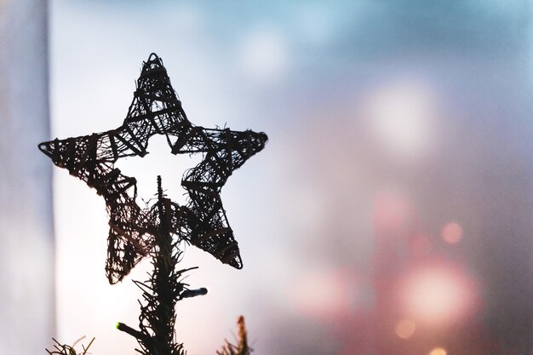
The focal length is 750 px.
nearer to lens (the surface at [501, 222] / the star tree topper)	The star tree topper.
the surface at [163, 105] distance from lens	0.659 m.
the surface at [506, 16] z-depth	0.905 m.
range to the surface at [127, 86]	0.896 m.
